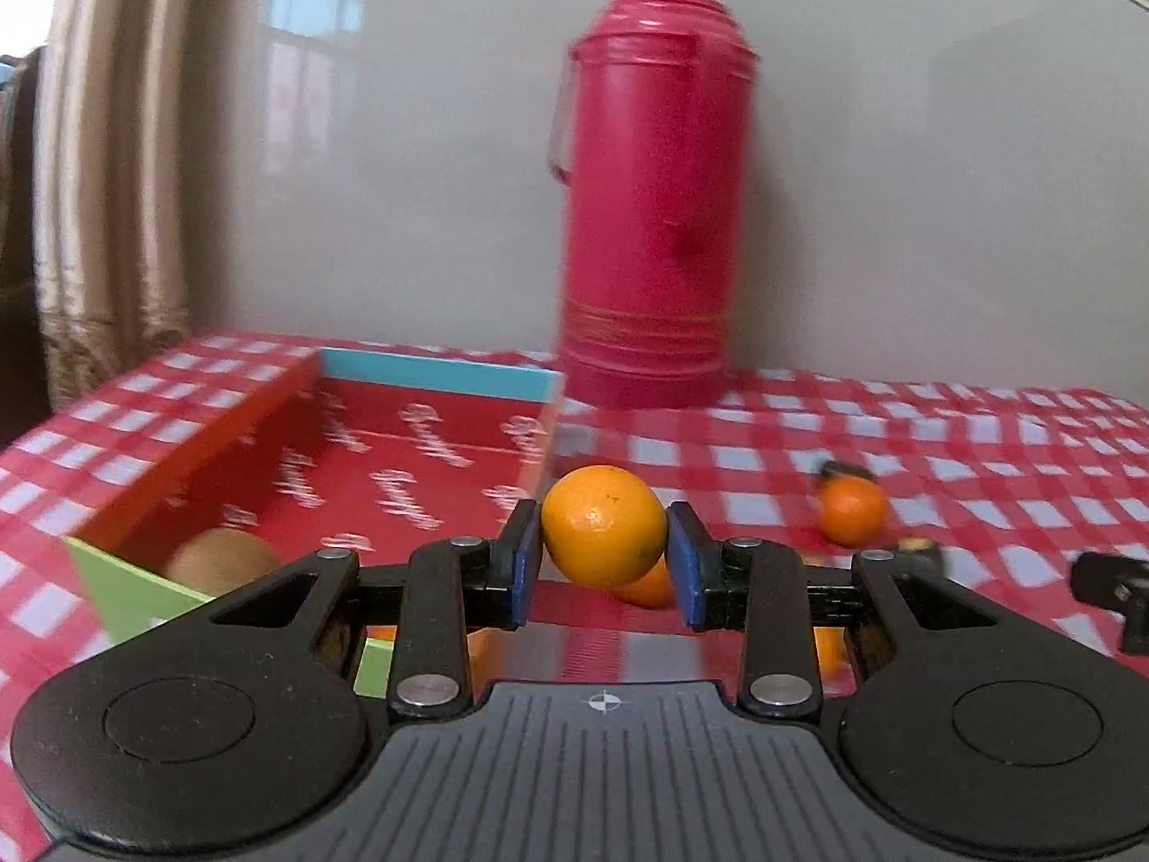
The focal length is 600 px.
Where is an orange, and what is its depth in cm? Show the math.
Pixel: (603, 521)
Opposite edges: (562, 478), (644, 575)
Span in the image = √((644 - 562)² + (575 - 478)²) = 127 px
Actual span ≈ 3.0 cm
Depth = focal length · actual span / span in the image = 600 · 3.0 / 127 = 14.2 cm
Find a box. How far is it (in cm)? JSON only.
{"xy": [370, 453], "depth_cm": 35.9}
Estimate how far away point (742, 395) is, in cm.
51.1
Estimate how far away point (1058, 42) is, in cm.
46.6
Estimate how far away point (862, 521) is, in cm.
29.2
